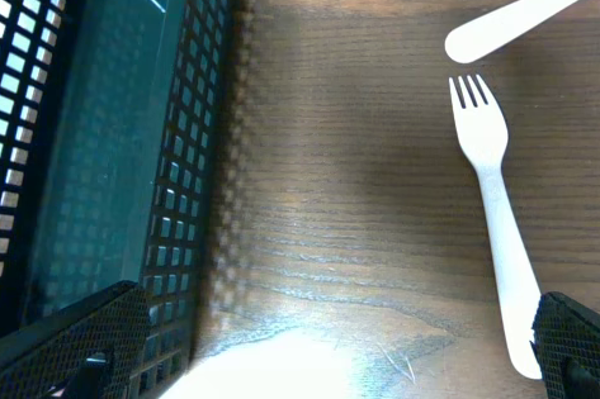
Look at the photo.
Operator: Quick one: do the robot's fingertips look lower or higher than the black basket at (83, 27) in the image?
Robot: In the image, the robot's fingertips appear lower than the black basket at (83, 27).
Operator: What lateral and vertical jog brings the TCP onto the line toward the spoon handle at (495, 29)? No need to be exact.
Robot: Go 90 millimeters right and 46 millimeters up.
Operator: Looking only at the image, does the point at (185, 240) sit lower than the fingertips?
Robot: No.
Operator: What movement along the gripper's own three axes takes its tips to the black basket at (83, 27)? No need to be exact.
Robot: 165 millimeters left, 45 millimeters up and 204 millimeters forward from the fingertips.
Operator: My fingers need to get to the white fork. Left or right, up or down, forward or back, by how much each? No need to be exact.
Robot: About 74 millimeters right, 6 millimeters up and 142 millimeters forward.
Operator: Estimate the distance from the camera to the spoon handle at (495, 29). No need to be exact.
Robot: 237 millimeters or so.
